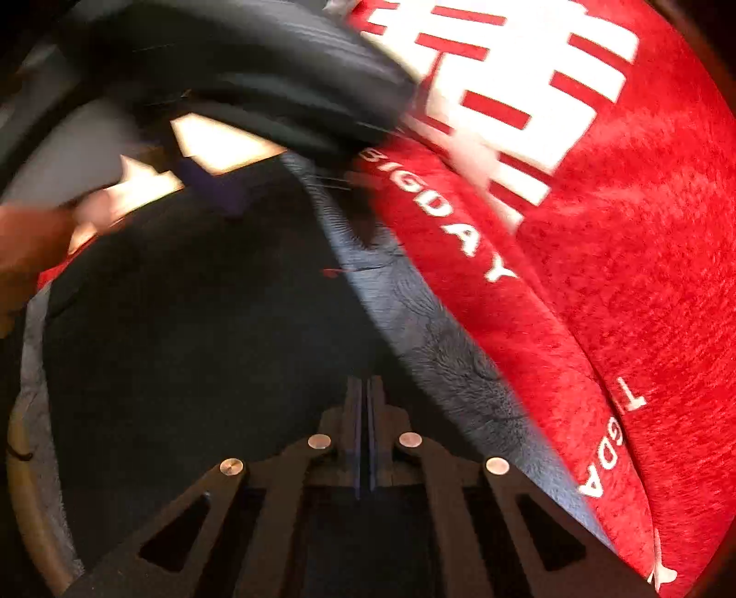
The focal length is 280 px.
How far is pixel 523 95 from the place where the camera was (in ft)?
0.529

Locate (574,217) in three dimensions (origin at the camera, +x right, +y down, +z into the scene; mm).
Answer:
(174, -77, 171)

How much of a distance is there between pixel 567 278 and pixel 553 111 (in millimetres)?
148

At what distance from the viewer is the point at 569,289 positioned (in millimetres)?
191

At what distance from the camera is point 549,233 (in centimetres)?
19.7

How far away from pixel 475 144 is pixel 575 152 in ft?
0.341

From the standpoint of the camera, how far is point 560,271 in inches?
7.73

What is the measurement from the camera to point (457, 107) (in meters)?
0.220

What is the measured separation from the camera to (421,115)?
0.865ft

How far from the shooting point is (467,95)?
0.204 m

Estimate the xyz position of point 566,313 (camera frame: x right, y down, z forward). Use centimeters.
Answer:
(18.0, 0.1, 19.9)

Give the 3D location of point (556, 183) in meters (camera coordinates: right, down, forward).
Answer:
(0.164, -0.108, 0.175)

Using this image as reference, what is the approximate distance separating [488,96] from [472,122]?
3.5 centimetres

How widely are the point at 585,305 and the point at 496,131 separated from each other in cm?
17.5

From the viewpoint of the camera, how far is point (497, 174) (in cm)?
22.3

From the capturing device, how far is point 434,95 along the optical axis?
0.770ft
